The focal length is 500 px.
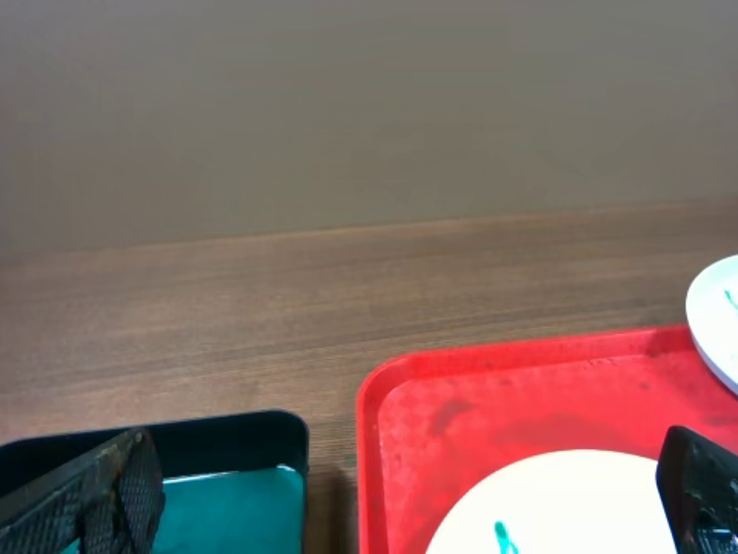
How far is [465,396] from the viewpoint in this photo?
13.43 inches

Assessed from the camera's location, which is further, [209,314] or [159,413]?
[209,314]

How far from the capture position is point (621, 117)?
55.7 centimetres

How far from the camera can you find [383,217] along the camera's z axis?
61.4 centimetres

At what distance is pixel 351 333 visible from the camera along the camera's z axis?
1.399 ft

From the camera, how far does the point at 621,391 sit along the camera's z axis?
328mm

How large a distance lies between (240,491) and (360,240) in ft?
1.12

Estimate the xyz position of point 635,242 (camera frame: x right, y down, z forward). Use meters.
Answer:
(0.292, -0.038, 0.522)

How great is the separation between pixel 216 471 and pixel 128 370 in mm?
154

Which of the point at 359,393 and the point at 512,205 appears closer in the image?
the point at 359,393

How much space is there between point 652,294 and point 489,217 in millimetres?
227

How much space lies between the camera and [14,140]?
1.832 ft

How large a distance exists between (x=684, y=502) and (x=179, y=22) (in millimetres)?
566

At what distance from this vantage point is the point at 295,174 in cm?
58.4

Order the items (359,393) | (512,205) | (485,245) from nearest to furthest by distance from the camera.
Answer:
(359,393), (485,245), (512,205)

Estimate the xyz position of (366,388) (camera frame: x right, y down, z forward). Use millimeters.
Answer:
(-1, 75, 339)

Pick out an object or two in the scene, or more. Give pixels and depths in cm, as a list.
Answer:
- tray [534,402]: 32.9 cm

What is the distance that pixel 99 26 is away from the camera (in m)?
0.51
